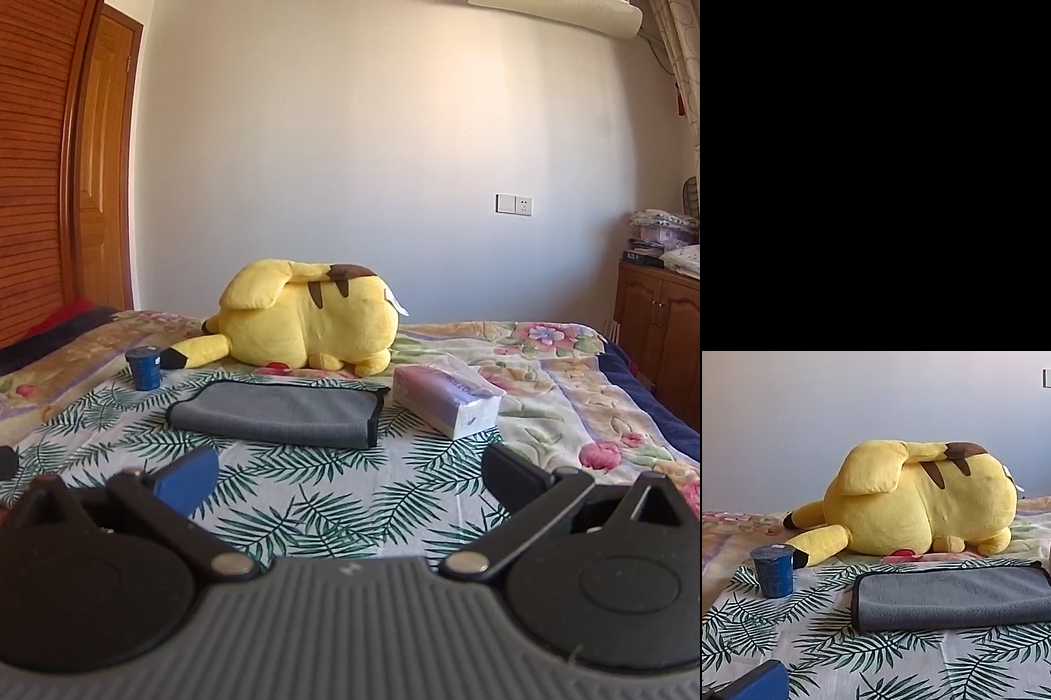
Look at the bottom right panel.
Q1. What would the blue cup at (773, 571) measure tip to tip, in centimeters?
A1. 8.0 cm.

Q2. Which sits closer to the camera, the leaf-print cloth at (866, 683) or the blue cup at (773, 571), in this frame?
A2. The leaf-print cloth sits closer.

